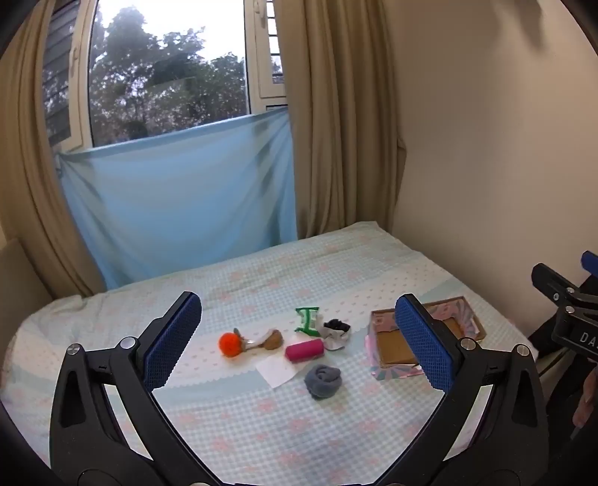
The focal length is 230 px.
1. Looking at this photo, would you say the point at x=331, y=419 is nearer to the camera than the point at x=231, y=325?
yes
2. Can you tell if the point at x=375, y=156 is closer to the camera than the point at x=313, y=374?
no
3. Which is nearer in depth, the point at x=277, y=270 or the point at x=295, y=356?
the point at x=295, y=356
